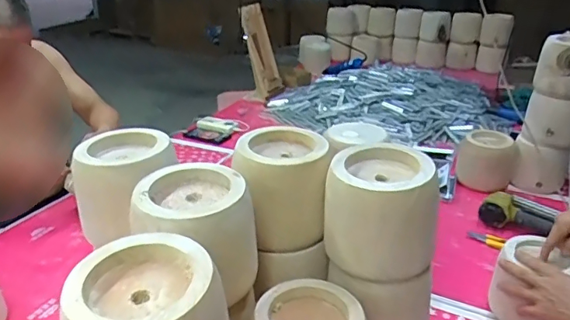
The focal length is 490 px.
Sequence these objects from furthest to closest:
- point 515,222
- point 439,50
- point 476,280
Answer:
point 439,50 → point 515,222 → point 476,280

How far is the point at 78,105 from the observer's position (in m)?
1.39

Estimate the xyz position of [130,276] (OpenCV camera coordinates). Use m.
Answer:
(-0.136, 0.103, 0.434)

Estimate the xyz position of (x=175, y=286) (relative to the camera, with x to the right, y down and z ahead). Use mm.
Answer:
(-94, 108, 419)

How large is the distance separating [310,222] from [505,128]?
1261 millimetres

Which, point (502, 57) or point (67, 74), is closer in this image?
point (67, 74)

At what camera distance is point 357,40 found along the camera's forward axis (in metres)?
2.12

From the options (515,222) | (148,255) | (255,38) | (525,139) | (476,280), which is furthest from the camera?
(255,38)

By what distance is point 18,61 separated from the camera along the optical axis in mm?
1230

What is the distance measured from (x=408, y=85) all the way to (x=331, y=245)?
125.5 centimetres

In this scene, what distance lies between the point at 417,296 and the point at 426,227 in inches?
4.05

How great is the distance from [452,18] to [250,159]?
4.835 feet

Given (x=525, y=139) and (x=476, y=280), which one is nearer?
(x=476, y=280)

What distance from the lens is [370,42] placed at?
6.992 feet

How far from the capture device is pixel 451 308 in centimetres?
91.5

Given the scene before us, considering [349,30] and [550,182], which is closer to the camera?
[550,182]

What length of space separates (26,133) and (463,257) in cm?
116.8

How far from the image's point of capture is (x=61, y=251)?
1090mm

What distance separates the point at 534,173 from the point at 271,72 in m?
0.99

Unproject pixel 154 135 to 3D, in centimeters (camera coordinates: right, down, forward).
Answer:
(-17.4, -3.3, 65.6)

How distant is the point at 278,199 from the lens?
605 mm

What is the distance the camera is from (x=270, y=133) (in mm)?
685

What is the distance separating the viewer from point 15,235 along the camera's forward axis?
1.14m
